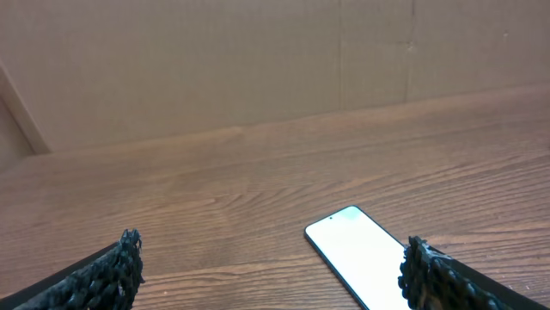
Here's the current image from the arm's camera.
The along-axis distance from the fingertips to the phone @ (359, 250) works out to 6 inches.
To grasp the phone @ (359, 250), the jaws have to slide right.
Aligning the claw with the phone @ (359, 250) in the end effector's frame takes 3 inches to the right and 6 inches down.
